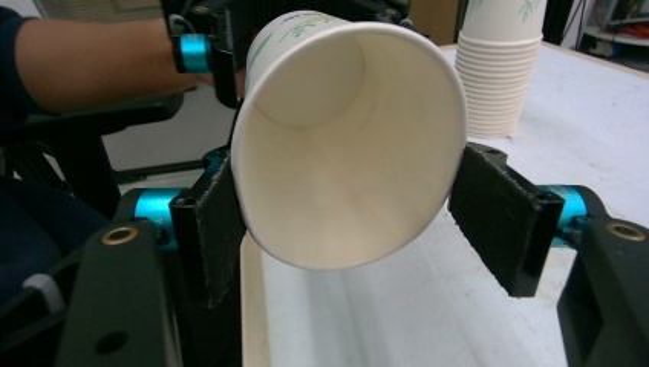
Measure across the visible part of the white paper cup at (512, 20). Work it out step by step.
True span ≈ 6.5 cm
Edges: (464, 20), (542, 20)
Span in the image = 542 - 464 = 78 px
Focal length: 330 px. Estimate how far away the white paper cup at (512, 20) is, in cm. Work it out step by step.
Depth = focal length · true span / span in the image = 330 · 6.5 / 78 = 27.5 cm
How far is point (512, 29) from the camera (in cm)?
28.7
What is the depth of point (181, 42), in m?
0.13
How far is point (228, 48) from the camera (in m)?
0.12
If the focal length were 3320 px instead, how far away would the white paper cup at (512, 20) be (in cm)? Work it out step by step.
Depth = focal length · true span / span in the image = 3320 · 6.5 / 78 = 276.7 cm
